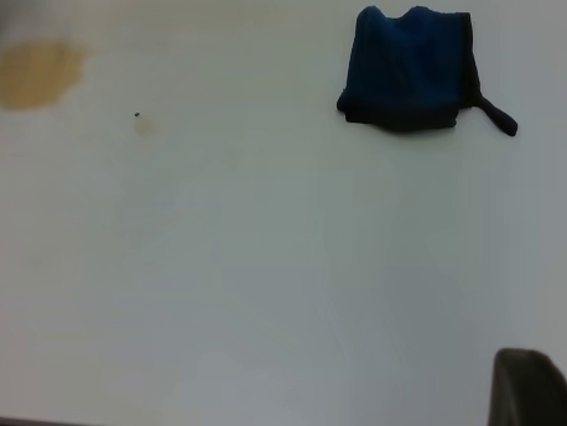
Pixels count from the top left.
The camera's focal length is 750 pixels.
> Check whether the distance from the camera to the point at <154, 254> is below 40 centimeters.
No
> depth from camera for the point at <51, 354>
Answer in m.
0.495 meters
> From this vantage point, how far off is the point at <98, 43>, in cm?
64.1 centimeters
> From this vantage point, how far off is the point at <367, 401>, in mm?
469 millimeters
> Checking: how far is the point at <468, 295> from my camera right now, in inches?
19.8 inches
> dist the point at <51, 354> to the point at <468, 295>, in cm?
27.6 centimeters
